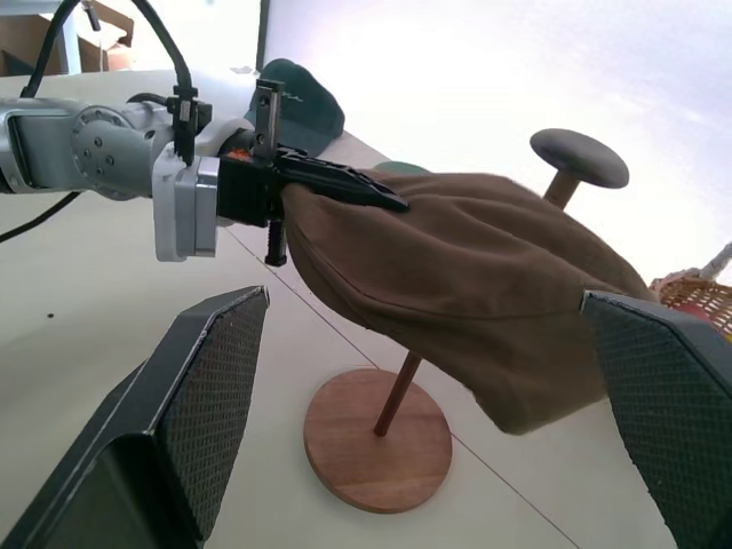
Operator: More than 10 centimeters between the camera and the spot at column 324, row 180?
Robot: Yes
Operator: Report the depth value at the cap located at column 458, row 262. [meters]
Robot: The camera is 0.221 meters from the cap located at column 458, row 262.
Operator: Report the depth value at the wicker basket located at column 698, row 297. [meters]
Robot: Estimated at 0.554 meters.
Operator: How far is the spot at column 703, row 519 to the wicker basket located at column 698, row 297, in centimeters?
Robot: That's roughly 61.1 centimeters.
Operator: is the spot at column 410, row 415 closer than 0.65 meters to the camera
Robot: Yes
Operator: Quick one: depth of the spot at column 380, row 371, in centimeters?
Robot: Depth: 46.7 centimeters.
